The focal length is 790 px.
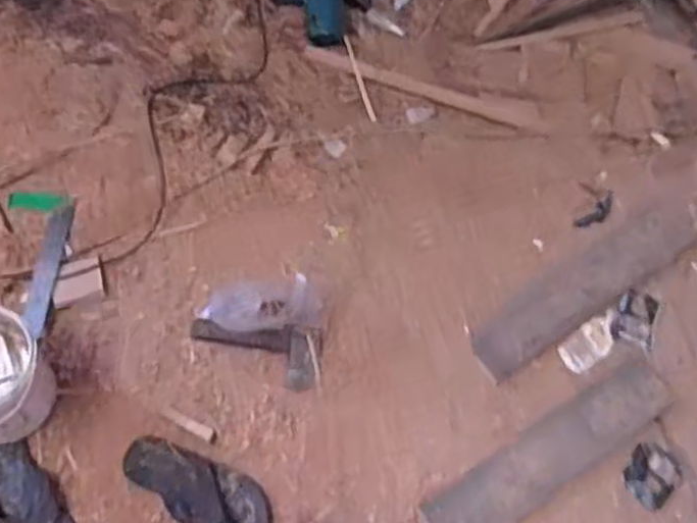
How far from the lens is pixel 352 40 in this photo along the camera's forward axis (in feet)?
6.405

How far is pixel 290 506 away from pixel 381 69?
41.83 inches

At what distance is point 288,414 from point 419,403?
0.848 ft

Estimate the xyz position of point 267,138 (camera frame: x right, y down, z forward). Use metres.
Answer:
(-0.186, -0.286, 1.834)

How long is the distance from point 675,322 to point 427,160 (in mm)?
641

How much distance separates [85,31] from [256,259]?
0.756 meters

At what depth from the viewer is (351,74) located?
187.1cm

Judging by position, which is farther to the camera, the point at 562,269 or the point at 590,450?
the point at 562,269

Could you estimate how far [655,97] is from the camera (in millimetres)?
1928

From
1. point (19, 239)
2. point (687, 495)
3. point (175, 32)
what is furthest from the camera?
point (175, 32)

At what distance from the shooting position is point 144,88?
185.0cm

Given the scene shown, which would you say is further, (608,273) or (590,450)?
(608,273)

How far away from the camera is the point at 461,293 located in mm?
1642

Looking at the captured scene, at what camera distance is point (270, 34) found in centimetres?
190.5

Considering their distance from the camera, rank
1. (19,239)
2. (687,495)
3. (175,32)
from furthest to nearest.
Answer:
(175,32) → (19,239) → (687,495)

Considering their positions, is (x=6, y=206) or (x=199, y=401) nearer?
(x=199, y=401)

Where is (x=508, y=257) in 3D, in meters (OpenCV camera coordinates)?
(0.342, -0.009, 1.687)

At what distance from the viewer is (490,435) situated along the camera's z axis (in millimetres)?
1517

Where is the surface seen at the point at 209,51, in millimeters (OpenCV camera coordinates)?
(-332, -504, 1901)

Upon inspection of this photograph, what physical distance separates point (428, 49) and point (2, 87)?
1.035 m

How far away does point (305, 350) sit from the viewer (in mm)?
1541

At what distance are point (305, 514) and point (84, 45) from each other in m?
1.234

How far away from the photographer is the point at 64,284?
1614 millimetres
